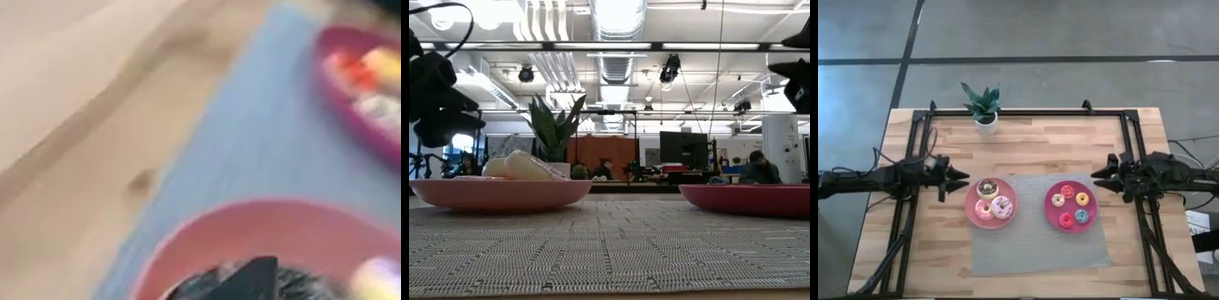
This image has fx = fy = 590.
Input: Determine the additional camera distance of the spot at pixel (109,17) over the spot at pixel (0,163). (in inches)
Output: The spot at pixel (109,17) sits 4.3 in further back.
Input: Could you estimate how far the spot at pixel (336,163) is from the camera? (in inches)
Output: The depth is 13.8 in.
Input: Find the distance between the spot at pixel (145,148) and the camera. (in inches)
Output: 11.8 in from the camera.
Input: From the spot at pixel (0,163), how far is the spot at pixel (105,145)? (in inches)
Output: Around 1.9 in, point to point.
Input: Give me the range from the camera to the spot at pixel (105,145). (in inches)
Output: 11.5 in.
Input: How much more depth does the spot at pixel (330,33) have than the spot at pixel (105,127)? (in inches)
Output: The spot at pixel (330,33) sits 5.3 in further back.
